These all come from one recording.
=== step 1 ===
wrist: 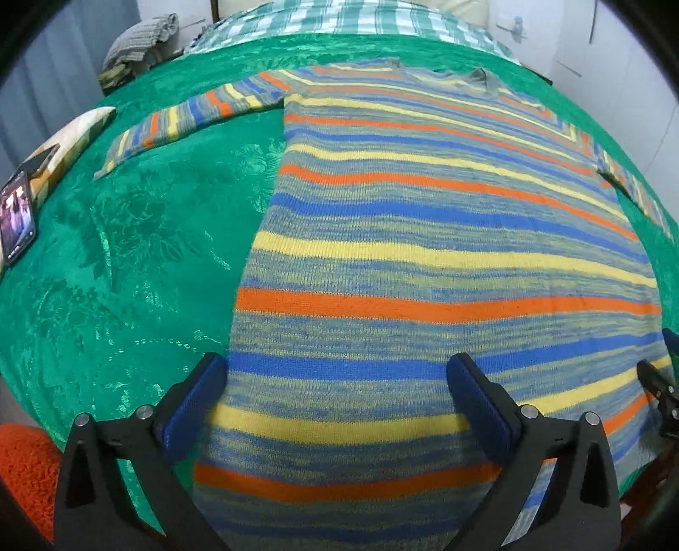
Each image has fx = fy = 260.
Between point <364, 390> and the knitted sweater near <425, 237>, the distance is 3.1 inches.
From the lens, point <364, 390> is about 3.5 inches away.
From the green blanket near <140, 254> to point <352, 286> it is 4.9 inches.
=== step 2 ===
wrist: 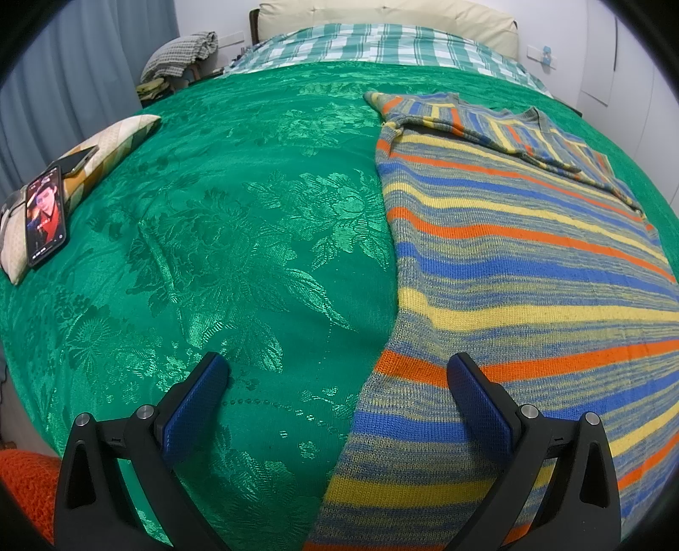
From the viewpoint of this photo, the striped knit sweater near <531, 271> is 4.4 inches away.
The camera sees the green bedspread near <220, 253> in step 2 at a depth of 5.2 inches.
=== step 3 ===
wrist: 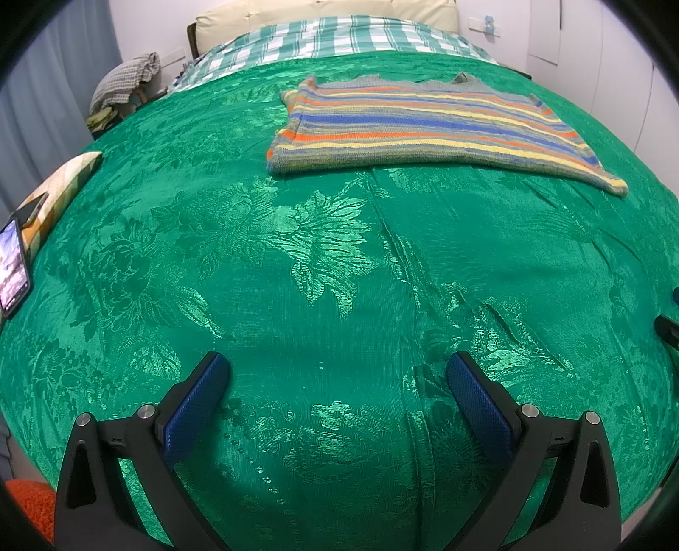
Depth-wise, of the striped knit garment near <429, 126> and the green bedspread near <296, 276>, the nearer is the green bedspread.
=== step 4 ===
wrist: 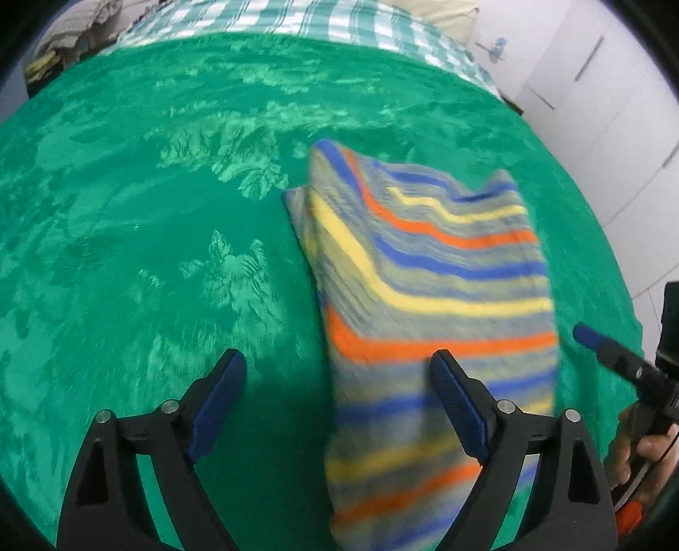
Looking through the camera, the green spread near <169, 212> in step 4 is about 5.6 inches away.
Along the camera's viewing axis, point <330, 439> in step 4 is 4.3 inches out.
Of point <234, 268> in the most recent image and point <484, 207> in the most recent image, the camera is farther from point <484, 207> in the most recent image.
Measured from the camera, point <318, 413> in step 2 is 3.3 inches away.
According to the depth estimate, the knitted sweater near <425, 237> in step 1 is 4.8 inches from the camera.
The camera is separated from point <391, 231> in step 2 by 5.2 inches.
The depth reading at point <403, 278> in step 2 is 4.3 inches.
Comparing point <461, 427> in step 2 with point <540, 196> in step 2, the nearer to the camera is point <461, 427> in step 2.
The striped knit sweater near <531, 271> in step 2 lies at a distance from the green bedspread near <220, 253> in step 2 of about 6.6 inches.
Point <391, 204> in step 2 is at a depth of 5.6 inches.
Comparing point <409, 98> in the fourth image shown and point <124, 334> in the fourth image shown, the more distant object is point <409, 98> in the fourth image shown.
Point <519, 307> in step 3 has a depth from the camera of 3.8 inches.
